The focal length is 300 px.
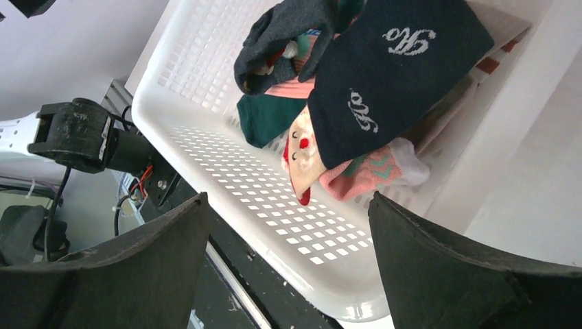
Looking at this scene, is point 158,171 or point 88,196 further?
point 88,196

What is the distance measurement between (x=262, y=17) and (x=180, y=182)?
262 millimetres

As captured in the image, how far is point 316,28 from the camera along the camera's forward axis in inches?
7.76

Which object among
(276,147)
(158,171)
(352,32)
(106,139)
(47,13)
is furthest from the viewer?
(47,13)

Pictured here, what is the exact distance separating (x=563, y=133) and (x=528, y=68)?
10.9 centimetres

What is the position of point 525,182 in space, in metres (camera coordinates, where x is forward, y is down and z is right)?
(0.195, 0.012, 0.155)

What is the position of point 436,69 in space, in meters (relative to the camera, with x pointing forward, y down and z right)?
(0.160, -0.052, 0.078)

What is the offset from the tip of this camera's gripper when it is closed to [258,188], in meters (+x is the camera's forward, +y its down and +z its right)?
(0.095, 0.003, -0.027)

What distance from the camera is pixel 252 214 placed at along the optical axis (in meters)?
0.199

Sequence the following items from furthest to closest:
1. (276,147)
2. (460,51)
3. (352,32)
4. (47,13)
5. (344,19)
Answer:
(47,13) → (276,147) → (344,19) → (352,32) → (460,51)

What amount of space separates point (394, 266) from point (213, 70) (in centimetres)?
33.0

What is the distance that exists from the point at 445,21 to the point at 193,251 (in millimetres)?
169

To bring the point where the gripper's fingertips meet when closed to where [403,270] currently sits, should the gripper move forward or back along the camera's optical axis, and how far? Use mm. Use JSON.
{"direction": "back", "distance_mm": 47}

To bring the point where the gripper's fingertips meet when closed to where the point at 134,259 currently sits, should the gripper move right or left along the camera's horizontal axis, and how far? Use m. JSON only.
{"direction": "left", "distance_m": 0.039}

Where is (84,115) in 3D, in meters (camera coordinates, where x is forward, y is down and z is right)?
(0.372, -0.062, -0.266)

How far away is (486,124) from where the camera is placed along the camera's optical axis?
0.412 ft

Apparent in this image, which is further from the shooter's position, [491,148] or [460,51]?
[460,51]

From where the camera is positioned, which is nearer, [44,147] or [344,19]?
[344,19]

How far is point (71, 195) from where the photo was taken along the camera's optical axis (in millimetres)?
636

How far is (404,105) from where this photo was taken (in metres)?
0.168

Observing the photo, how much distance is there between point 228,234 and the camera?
0.336m

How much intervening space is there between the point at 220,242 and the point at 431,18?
0.296m

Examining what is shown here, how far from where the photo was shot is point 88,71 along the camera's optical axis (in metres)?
0.633

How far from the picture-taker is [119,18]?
623 millimetres

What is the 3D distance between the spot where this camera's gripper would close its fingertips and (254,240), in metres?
0.048

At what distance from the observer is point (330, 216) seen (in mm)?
241

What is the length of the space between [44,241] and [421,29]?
2.109 ft
